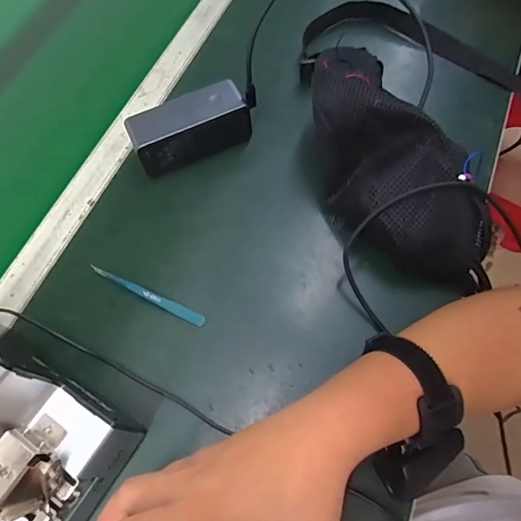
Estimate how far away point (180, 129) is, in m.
0.436
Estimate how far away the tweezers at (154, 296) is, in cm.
41.2
